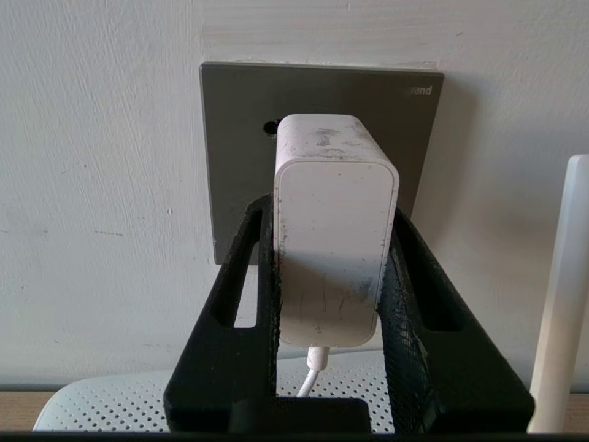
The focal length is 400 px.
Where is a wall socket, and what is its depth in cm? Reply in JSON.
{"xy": [240, 122], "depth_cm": 15.4}
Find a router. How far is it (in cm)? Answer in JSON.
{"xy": [99, 407], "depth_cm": 19.9}
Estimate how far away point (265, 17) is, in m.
0.145
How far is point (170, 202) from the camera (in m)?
0.180
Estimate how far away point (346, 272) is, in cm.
10.4
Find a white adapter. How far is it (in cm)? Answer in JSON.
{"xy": [334, 228], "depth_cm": 9.8}
